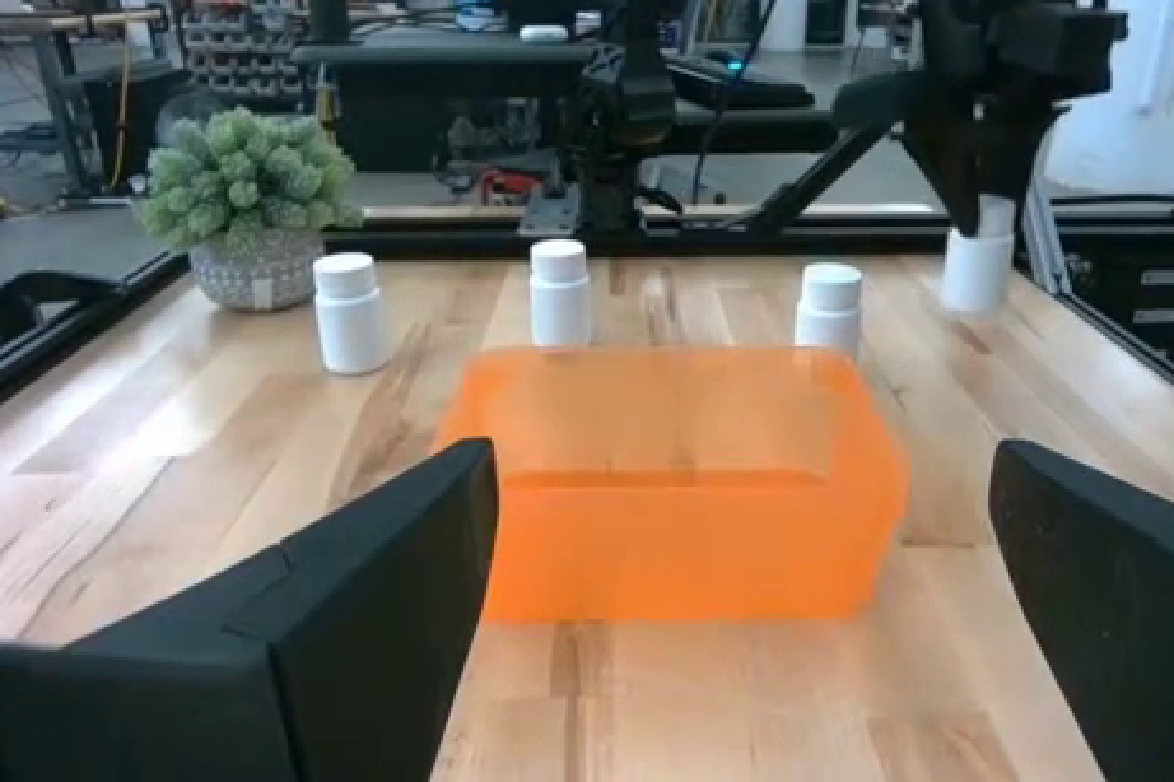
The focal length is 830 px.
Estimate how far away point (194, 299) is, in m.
0.665
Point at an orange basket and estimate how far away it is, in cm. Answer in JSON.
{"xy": [749, 523], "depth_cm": 32.7}
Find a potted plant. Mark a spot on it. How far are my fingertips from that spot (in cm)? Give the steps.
Where the fingertips would meet: pixel (751, 475), depth: about 11.0 cm
Potted plant: pixel (250, 171), depth: about 60.4 cm
Ahead = object depth - fingertip depth = 60.4 - 11.0 = 49.4 cm
Right of the fingertips: about -32.2 cm
Down from the fingertips: about -13.6 cm
Distance = sqrt(ahead^2 + right^2 + down^2) = sqrt(49.4^2 + (-32.2)^2 + (-13.6)^2) = 60.5 cm
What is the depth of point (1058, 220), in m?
0.856
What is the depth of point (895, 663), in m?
0.332
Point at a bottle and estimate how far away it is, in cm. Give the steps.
Pixel: (352, 327)
Edge pixels: (343, 252), (360, 374)
Size in pixels = sqrt((360 - 343)^2 + (374 - 252)^2) = 123 px
Actual size: about 8.2 cm
Depth = focal length * actual size / size in pixels = 830 * 8.2 / 123 = 55.3 cm
